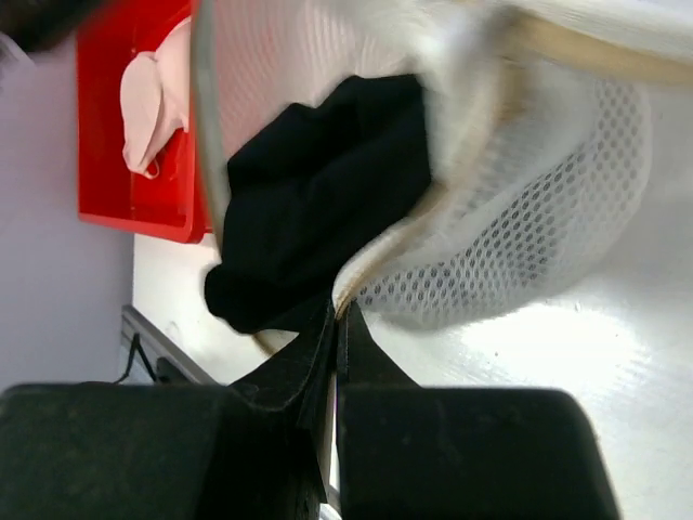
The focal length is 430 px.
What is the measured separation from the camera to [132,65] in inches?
22.15

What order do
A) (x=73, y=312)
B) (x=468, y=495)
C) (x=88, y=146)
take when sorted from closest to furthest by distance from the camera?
(x=468, y=495) < (x=88, y=146) < (x=73, y=312)

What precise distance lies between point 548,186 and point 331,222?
0.086 meters

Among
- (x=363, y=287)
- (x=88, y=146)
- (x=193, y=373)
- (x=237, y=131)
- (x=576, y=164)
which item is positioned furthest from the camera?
(x=88, y=146)

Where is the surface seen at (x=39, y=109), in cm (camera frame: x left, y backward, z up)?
(46.2, -61.6, 21.6)

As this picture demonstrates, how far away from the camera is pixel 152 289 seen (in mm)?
647

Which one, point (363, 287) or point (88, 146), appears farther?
point (88, 146)

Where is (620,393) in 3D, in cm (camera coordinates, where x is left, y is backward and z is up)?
(-12.1, -19.2, -6.2)

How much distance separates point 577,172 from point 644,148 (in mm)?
35

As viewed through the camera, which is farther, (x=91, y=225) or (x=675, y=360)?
(x=91, y=225)

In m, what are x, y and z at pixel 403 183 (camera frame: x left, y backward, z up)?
(-0.016, -0.146, 0.025)

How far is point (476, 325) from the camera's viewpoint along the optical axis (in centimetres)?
24.4

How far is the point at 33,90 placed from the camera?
60.7cm

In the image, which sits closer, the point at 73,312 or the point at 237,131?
the point at 237,131

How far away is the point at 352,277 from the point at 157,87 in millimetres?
508

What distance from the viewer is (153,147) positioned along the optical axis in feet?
1.826

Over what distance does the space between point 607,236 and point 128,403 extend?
0.202 metres

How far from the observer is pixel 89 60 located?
629 mm

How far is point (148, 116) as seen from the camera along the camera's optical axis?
0.546 meters

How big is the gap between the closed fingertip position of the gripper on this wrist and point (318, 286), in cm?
1.3

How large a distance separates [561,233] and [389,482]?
0.550 feet

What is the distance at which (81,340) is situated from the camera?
710mm

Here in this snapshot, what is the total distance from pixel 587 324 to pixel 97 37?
2.429 ft

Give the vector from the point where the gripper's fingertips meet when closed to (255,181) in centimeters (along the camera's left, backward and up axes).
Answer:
(3.5, -2.3, 4.9)

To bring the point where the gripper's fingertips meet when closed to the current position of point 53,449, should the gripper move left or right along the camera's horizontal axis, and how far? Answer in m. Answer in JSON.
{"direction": "left", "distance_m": 0.017}

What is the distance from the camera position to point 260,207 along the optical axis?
0.529ft

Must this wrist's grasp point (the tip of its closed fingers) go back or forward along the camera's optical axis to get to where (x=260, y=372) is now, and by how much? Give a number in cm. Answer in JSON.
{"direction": "back", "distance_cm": 6.4}
